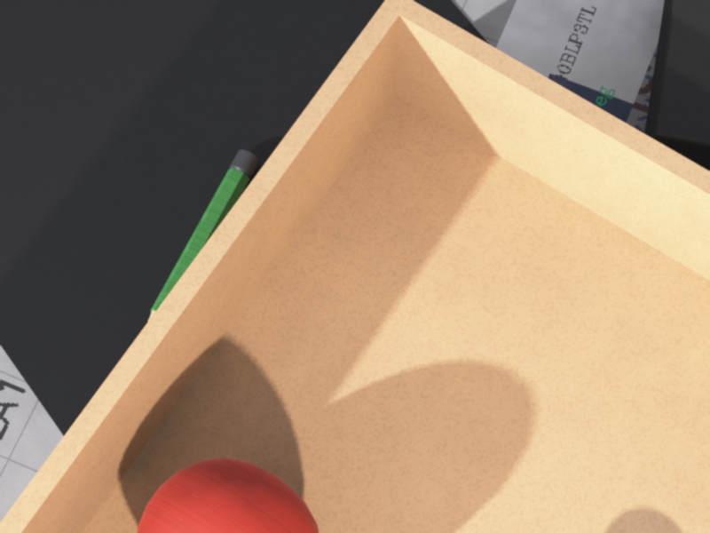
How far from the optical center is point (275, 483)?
0.550m

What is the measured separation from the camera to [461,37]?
0.589 metres

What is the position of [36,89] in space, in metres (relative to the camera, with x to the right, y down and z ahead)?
(-0.141, -0.079, 0.666)

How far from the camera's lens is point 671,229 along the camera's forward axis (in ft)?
2.004

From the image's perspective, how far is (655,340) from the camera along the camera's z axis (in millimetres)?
622

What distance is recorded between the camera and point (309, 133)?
0.576m

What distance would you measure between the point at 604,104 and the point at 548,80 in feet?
0.286

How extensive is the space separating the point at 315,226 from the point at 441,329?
2.75 inches

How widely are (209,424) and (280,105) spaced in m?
0.147

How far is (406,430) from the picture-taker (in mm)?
610

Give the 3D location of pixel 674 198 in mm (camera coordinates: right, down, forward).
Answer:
(125, -27, 586)

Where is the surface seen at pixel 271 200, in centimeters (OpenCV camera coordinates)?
(-3.2, -2.5, 57.5)

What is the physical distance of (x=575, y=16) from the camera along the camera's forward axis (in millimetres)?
677

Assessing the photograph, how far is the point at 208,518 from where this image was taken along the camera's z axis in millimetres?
531

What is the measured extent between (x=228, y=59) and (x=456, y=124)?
10.7 centimetres

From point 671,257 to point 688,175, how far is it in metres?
0.072

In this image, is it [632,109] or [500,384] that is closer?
[500,384]

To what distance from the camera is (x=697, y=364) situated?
61.8 cm

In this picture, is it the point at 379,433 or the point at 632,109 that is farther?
the point at 632,109

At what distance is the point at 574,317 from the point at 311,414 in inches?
4.59
